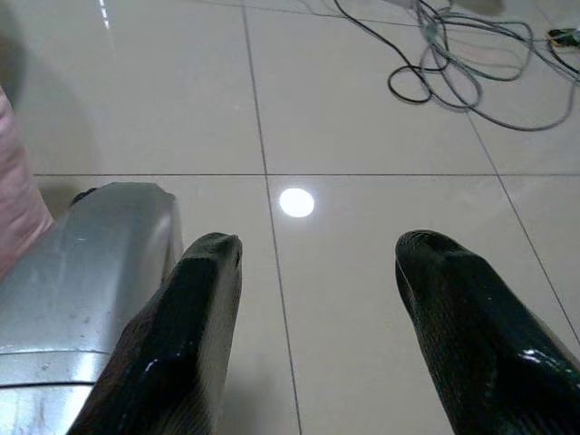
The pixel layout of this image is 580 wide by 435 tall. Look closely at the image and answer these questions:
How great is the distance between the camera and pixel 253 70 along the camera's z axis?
0.88m

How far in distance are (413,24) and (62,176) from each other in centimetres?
104.7

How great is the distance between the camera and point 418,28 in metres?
1.12

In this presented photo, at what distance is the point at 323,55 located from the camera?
3.155ft

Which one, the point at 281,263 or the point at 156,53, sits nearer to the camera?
the point at 281,263

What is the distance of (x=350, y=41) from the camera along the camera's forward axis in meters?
1.02

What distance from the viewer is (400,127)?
0.89 meters

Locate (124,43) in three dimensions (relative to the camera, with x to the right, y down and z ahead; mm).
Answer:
(-376, -390, 842)

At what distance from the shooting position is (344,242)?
2.308ft

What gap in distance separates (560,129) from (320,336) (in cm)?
91.4

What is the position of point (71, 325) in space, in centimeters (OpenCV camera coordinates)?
(-8.7, 4.5, 14.7)

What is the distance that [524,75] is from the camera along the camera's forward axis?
1.11m

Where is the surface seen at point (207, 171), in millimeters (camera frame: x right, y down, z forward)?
(-160, -82, 718)

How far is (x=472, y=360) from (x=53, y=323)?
0.15 metres

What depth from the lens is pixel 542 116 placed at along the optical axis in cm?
102.1

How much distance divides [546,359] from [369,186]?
0.75m

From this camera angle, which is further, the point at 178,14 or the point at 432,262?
the point at 178,14

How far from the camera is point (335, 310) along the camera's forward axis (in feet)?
2.07

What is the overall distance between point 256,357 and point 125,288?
430 mm

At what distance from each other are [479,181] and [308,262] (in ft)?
1.57

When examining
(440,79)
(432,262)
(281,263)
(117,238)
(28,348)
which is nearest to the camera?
(432,262)

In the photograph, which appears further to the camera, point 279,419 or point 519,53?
point 519,53

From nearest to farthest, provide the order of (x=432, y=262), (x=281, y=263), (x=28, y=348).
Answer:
1. (x=432, y=262)
2. (x=28, y=348)
3. (x=281, y=263)
